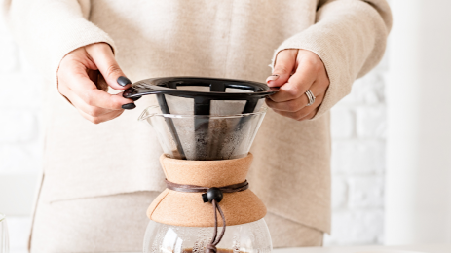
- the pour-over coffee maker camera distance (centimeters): 86.3
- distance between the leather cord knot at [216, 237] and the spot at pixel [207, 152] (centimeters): 8.2
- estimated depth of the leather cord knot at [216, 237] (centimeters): 86.2
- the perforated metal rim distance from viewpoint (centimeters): 90.2
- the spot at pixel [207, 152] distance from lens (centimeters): 88.0
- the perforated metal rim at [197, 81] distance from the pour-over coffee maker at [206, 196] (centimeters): 11.6
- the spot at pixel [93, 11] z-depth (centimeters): 120.4
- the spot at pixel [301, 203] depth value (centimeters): 122.7
